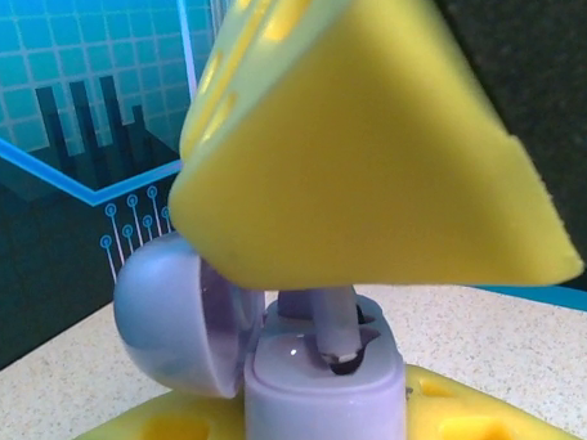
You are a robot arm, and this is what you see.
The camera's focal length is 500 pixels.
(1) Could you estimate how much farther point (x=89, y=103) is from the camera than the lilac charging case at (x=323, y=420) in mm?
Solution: 579 mm
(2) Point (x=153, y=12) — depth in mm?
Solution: 691 mm
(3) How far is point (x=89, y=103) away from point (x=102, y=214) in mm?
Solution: 143 mm
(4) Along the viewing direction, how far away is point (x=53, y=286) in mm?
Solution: 631 mm
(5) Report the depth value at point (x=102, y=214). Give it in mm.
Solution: 674 mm
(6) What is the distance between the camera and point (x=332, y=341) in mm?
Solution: 61 mm
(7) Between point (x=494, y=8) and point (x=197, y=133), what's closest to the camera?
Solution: point (x=494, y=8)
